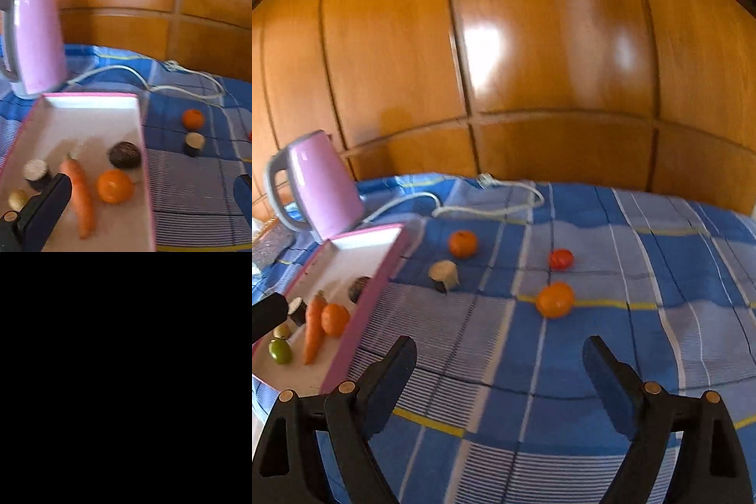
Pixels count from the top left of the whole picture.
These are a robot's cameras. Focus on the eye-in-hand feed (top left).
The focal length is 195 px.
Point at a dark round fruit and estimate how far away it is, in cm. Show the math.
Location: (126, 155)
Opposite edges: (107, 155), (142, 155)
Span in pixels = 142 - 107 = 35 px
Real span: about 4.5 cm
Distance from the camera = focal length * real span / span in pixels = 195 * 4.5 / 35 = 25.1 cm
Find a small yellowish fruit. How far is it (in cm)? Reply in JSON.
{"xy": [17, 199], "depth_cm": 16.7}
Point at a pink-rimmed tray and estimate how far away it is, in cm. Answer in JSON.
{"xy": [91, 119], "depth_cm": 32.6}
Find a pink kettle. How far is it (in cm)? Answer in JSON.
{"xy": [27, 40], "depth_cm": 28.8}
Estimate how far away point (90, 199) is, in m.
0.196
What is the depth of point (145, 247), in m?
0.170
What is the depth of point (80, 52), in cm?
50.3
